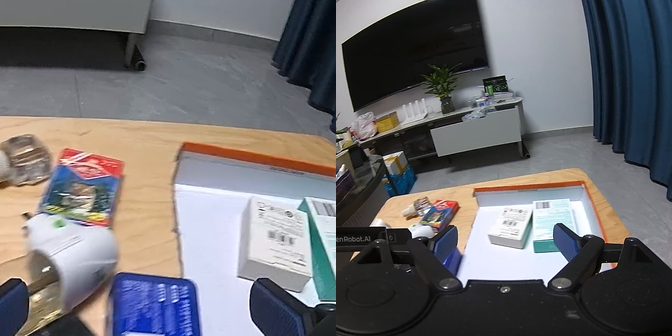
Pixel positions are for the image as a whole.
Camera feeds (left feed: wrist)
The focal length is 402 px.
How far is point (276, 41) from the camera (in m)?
1.774
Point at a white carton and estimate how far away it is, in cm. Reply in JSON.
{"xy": [274, 242], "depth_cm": 31.3}
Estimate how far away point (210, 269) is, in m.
0.316
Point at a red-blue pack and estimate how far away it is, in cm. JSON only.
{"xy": [84, 185], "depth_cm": 33.5}
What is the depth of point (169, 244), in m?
0.331
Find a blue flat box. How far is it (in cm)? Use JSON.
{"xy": [155, 335], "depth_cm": 23.3}
